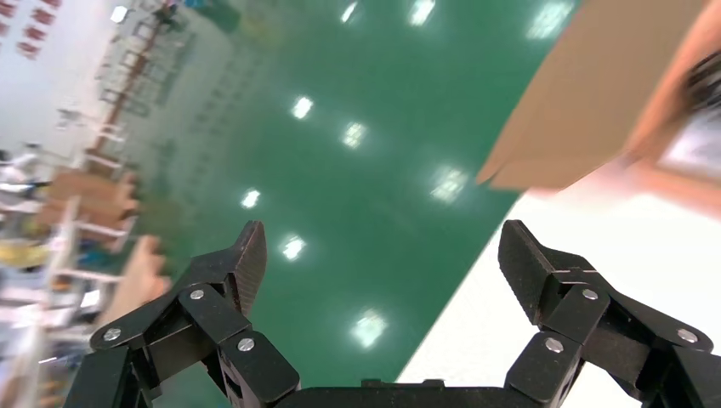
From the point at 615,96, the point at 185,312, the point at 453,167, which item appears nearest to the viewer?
the point at 185,312

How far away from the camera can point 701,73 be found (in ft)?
0.946

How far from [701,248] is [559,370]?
0.909ft

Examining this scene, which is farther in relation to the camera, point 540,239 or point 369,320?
point 369,320

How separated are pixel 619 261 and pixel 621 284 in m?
0.018

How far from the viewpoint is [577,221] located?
32.6cm

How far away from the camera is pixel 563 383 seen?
75 mm

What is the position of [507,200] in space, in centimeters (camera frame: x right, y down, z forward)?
(15.1, -0.9, 38.2)

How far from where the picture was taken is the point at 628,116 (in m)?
0.318

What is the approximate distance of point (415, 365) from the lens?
1.296ft

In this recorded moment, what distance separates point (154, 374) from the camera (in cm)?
9.6

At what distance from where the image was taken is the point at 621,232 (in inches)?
11.81

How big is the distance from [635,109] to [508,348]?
236 mm

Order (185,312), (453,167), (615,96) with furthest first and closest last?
1. (453,167)
2. (615,96)
3. (185,312)

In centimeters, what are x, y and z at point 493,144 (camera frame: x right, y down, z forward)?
(15.1, -7.3, 42.1)

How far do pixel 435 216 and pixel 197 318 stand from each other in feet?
1.230

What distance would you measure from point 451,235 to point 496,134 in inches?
4.96

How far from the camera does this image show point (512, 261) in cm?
14.7

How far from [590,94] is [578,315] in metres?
0.332

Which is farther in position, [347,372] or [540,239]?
[347,372]

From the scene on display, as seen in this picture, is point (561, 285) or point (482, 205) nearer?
point (561, 285)

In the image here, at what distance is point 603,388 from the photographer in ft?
0.918

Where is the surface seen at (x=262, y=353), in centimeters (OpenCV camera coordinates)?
(-2.2, 3.3, 8.3)
